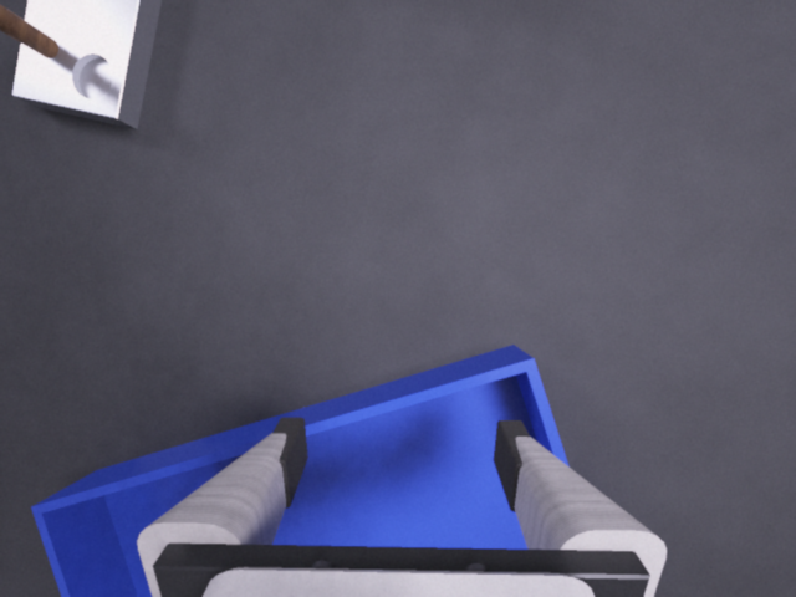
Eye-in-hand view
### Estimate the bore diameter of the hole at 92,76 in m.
0.024

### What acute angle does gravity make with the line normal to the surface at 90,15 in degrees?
0

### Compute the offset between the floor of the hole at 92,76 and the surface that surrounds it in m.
0.004

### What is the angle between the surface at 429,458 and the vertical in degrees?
90

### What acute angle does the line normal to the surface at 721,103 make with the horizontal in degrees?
90

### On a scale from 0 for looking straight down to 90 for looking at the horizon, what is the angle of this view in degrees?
5

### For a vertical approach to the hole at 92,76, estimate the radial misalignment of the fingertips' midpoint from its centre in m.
0.244

